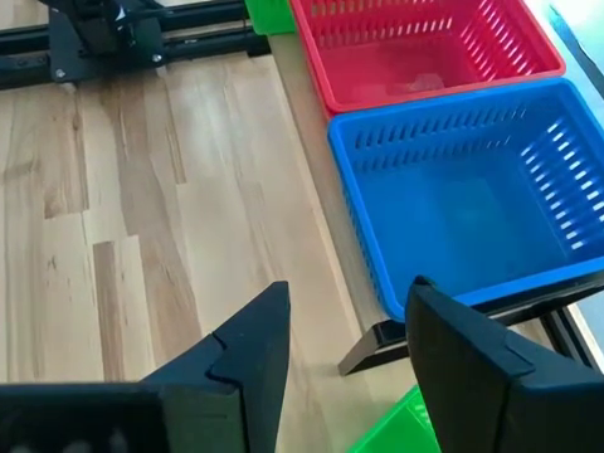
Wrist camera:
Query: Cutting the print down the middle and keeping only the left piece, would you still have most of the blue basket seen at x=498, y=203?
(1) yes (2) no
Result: 2
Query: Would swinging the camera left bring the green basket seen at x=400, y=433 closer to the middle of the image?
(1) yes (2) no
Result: 2
